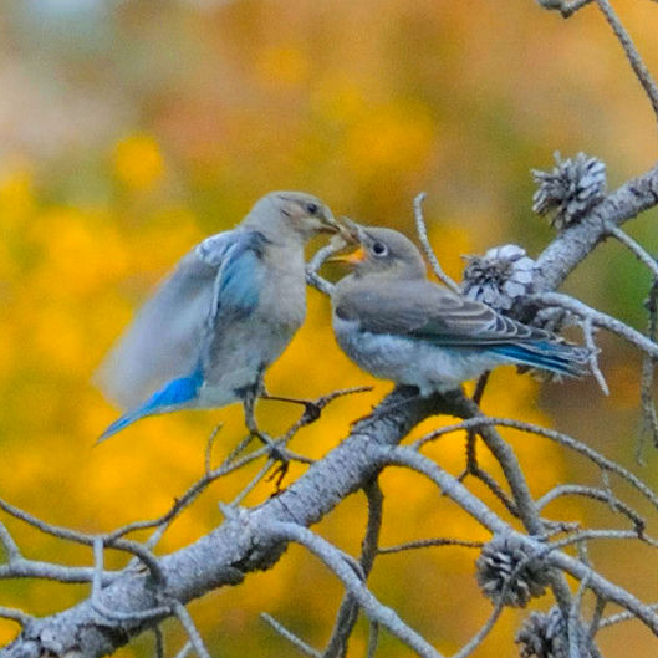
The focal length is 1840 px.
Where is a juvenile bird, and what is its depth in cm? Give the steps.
Pixel: (428, 322)
Opposite edges: (336, 285), (577, 375)
Size in pixels = sqrt((577 - 336)**2 + (375 - 285)**2) = 257 px
Real size ~ 15.6 cm
Distance = focal length * real size / size in pixels = 1840 * 15.6 / 257 = 111.7 cm
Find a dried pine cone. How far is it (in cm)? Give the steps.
Pixel: (569, 188)
Opposite edges: (537, 213), (602, 163)
Size in pixels = sqrt((602 - 537)**2 + (213 - 163)**2) = 82 px
Real size ~ 4.4 cm
Distance = focal length * real size / size in pixels = 1840 * 4.4 / 82 = 98.7 cm
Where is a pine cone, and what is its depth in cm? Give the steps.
Pixel: (500, 276)
Opposite edges: (463, 285), (536, 268)
Size in pixels = sqrt((536 - 463)**2 + (285 - 268)**2) = 75 px
Real size ~ 4.0 cm
Distance = focal length * real size / size in pixels = 1840 * 4.0 / 75 = 98.1 cm
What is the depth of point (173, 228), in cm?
151.1
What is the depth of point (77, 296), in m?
1.480
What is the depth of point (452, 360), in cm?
104.9
